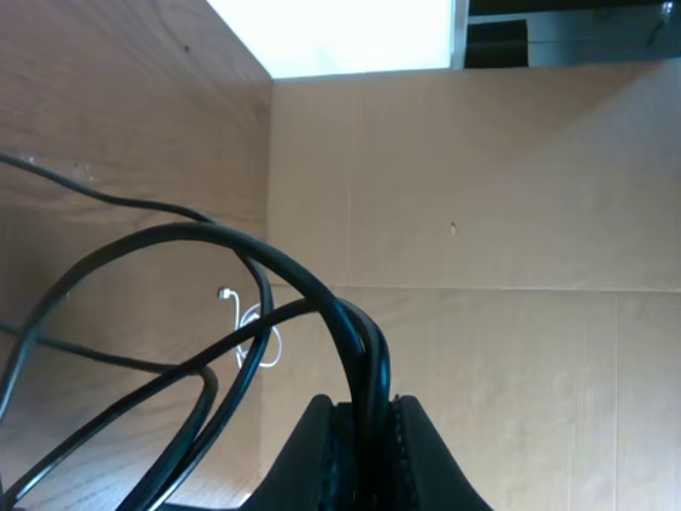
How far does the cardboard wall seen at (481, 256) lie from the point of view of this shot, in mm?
Maybe 826 millimeters.
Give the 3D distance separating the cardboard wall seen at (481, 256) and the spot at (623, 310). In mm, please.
roughly 261 millimeters
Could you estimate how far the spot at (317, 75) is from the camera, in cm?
The spot at (317, 75) sits about 90.8 centimeters away.
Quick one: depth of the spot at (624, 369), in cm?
The spot at (624, 369) sits about 77.0 centimeters away.
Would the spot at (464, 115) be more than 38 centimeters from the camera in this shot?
Yes
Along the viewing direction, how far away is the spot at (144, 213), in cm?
It's roughly 55.2 centimeters from the lens.
